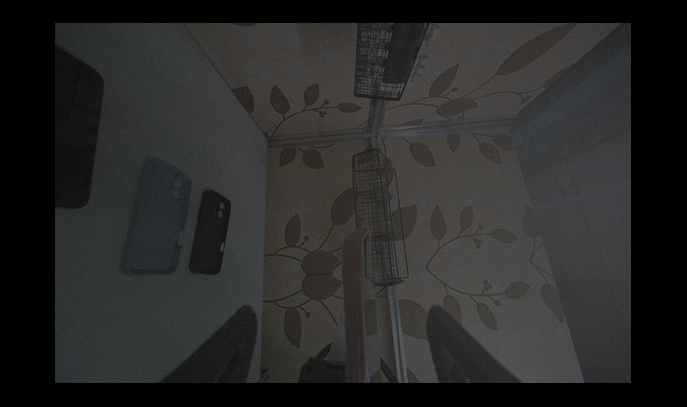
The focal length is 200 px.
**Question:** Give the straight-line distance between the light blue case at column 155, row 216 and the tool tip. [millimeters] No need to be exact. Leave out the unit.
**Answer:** 336

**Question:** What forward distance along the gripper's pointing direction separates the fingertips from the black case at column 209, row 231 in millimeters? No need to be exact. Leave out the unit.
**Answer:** 274

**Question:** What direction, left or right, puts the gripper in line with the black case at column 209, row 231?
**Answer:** left

